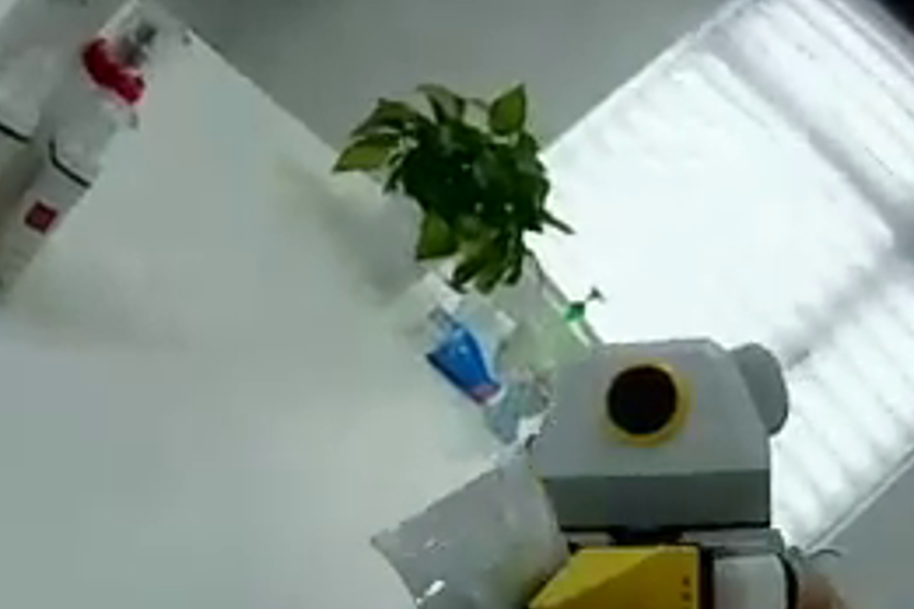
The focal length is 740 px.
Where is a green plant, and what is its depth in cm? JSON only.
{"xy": [464, 155], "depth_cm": 112.9}
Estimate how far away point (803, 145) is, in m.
2.57
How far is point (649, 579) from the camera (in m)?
0.12
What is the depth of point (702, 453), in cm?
21.8
